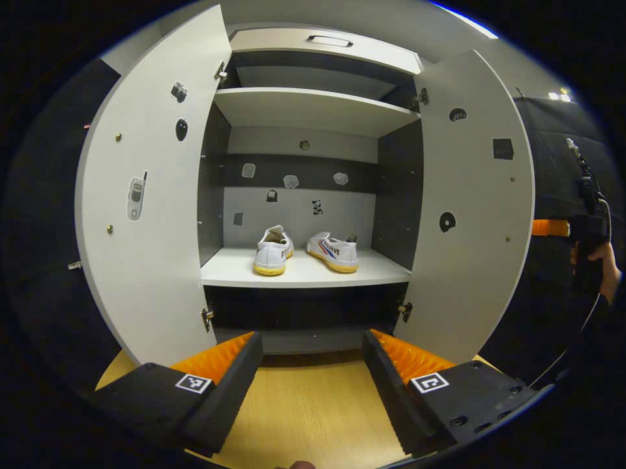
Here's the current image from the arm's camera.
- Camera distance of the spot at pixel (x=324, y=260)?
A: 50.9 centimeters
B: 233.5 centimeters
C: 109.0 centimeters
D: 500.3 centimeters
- A: 50.9 centimeters
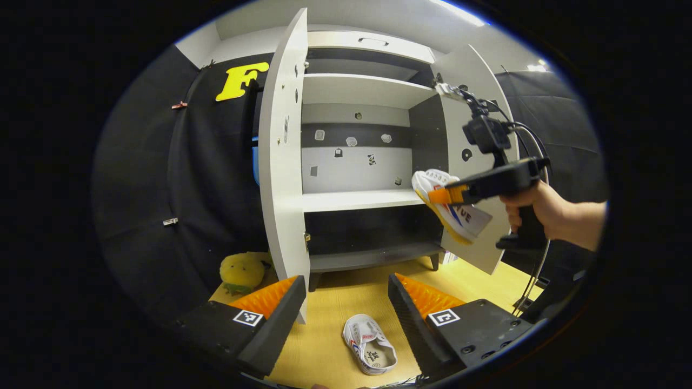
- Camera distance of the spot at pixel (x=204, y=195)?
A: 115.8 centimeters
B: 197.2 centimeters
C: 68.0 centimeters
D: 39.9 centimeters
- C: 68.0 centimeters
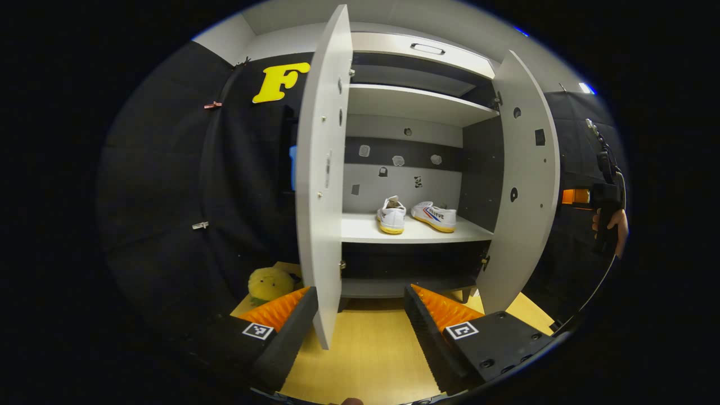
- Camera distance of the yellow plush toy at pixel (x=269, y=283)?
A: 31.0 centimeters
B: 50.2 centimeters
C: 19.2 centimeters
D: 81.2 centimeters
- B: 50.2 centimeters
